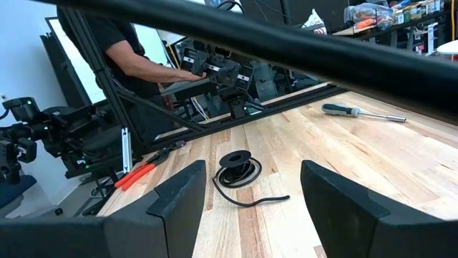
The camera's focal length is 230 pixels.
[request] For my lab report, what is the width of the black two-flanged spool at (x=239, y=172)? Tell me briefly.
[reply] About 91mm, judging by the image.
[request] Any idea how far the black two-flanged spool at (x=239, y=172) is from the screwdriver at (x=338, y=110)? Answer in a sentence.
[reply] I'd say 312mm.
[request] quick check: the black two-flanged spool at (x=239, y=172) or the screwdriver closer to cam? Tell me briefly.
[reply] The black two-flanged spool, by the look of it.
